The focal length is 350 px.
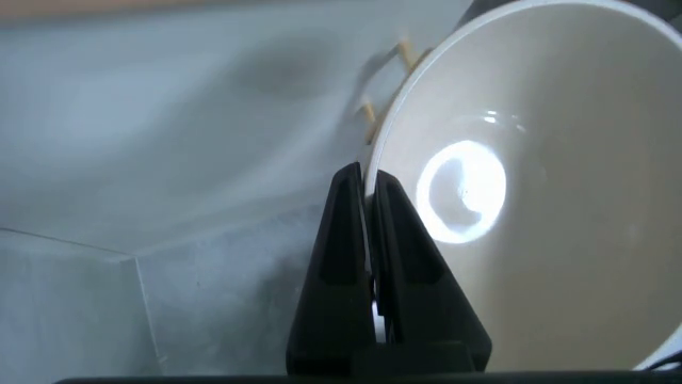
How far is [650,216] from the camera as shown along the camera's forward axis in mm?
139

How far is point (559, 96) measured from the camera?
0.148 meters

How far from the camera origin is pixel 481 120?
0.158 meters

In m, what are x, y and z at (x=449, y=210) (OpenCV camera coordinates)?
(0.052, 0.008, 0.166)

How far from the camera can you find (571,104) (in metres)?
0.148

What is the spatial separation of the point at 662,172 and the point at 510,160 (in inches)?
2.18

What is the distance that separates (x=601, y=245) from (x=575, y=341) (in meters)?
0.044

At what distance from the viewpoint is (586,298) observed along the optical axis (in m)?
0.147

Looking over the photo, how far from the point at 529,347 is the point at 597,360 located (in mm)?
23

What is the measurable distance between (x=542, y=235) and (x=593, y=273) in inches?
1.00

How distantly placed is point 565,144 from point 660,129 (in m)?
0.032

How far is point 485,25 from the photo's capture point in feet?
0.365

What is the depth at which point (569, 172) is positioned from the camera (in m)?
0.159

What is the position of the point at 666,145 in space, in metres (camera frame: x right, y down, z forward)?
(0.126, -0.019, 0.132)

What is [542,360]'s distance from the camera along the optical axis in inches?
5.42

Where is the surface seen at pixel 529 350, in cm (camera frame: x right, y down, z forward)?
(7.8, 6.4, 14.1)

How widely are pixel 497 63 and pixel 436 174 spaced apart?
2.07 inches

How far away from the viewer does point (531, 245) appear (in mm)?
166
